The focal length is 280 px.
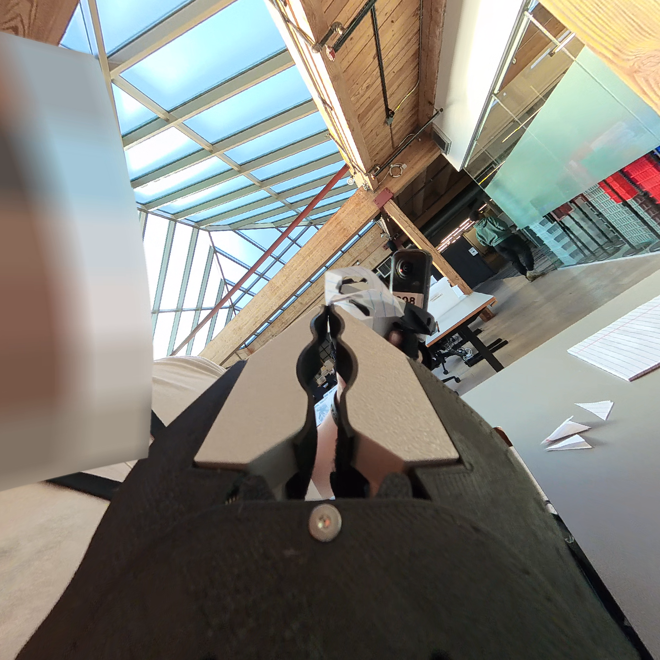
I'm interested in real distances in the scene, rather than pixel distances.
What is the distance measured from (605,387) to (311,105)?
5.052m

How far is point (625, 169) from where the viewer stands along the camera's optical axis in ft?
9.240

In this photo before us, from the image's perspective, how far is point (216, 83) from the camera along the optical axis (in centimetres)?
344.7

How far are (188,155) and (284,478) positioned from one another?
235.67 inches

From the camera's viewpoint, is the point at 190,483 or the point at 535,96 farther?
the point at 535,96

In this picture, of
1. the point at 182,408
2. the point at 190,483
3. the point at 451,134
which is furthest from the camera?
the point at 451,134

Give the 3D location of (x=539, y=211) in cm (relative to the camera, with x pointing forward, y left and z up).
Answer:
(391.8, -296.9, 168.0)

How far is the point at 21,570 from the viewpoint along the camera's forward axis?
0.161 metres

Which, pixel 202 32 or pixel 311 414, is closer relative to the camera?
pixel 311 414

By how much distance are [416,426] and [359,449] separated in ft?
0.052

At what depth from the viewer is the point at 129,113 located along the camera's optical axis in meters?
3.570

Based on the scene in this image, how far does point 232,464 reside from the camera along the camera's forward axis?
64 mm

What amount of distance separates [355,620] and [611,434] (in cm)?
32.1

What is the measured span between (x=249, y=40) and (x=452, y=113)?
272.4 cm

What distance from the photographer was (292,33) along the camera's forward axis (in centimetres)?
227.7

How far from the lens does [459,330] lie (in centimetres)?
272.2

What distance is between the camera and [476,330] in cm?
489.3

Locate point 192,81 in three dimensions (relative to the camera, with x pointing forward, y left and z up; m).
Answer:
(3.322, 1.652, 2.984)

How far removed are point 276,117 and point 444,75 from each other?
2.367 metres

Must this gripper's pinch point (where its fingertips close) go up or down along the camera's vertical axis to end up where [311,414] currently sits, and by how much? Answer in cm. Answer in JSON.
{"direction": "down", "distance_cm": 3.6}

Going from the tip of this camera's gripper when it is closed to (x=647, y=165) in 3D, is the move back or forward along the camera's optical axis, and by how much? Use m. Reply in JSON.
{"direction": "forward", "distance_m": 2.472}

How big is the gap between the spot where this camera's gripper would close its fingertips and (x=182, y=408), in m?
0.254

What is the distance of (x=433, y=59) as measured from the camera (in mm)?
3299

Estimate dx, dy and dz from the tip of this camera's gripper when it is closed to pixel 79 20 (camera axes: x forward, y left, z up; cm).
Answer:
(231.3, 223.2, 274.4)

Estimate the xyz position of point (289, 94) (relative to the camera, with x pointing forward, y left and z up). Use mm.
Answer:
(3885, 571, 3306)

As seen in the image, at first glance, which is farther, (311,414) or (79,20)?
(79,20)

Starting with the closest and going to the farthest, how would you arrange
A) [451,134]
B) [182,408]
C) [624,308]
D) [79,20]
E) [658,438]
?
[658,438], [182,408], [624,308], [79,20], [451,134]
